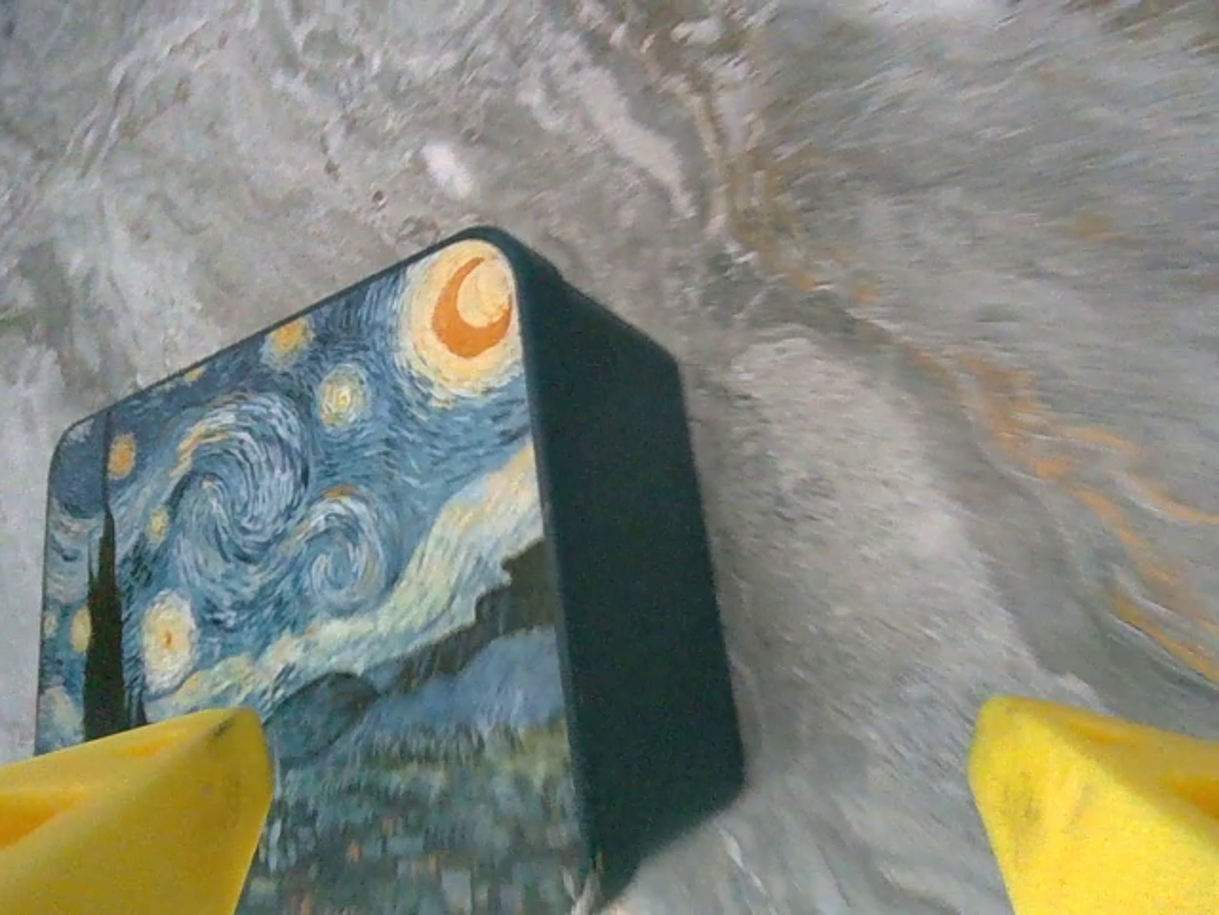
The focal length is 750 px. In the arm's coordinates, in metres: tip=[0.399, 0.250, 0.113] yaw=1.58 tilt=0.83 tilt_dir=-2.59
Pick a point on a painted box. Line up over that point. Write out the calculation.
Painted box: at (404, 528)
Where the gripper would land: (818, 691)
Error right in the picture ≈ -0.057 m
Error up in the picture ≈ 0.035 m
Picture right, in the arm's axes = (cos(yaw), sin(yaw)) = (cos(1.58), sin(1.58)) = (-0.009, 1.000)
Picture up, in the arm's axes = (-sin(yaw), cos(yaw)) = (-1.000, -0.009)
Move = error right · picture right + error up · picture up = -0.057 · (-0.009, 1.000) + 0.035 · (-1.000, -0.009) = (-0.034, -0.057) m
Goal = tip + move = (0.399, 0.250) + (-0.034, -0.057) = (0.365, 0.193) m
Distance to move = √((-0.034)² + (-0.057)²) = 0.066 m
Lined up to begin with (within 0.02 m)? 0.066 ≥ 0.02, so no
